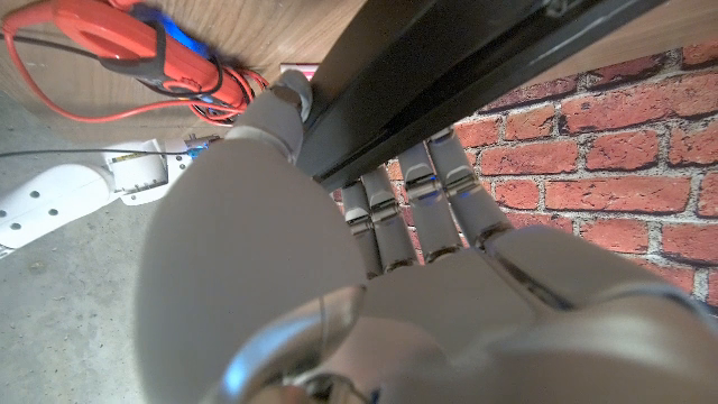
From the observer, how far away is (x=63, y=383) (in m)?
0.574

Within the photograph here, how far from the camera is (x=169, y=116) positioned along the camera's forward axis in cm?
44.0

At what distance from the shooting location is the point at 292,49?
0.816 feet

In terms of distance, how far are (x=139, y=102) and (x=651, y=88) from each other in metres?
0.755

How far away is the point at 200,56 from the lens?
19.9 centimetres

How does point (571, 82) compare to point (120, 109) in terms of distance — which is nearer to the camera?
point (120, 109)

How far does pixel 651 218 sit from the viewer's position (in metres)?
0.407

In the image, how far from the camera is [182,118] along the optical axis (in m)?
0.461

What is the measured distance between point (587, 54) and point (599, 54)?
23 millimetres

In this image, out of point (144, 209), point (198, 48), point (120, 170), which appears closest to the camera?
point (198, 48)

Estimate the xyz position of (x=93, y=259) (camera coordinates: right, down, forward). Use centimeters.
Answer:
(-61.9, 11.2, 59.5)

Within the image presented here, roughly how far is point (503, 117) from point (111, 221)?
95.1 cm

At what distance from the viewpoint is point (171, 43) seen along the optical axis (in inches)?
6.73

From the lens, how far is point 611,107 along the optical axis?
16.73 inches

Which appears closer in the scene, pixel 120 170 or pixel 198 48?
pixel 198 48

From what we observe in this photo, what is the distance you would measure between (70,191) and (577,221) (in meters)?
0.806

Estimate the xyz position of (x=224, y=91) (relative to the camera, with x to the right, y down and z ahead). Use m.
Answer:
(-0.115, -0.096, 0.224)

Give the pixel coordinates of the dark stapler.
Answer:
(449, 79)
